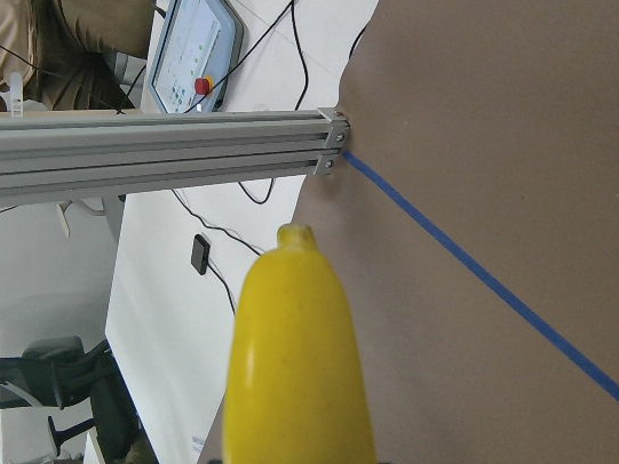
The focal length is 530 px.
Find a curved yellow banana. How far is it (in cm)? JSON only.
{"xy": [296, 417], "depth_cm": 12.5}
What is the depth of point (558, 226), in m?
0.39
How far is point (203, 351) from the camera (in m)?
1.14
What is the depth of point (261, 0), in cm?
82.3
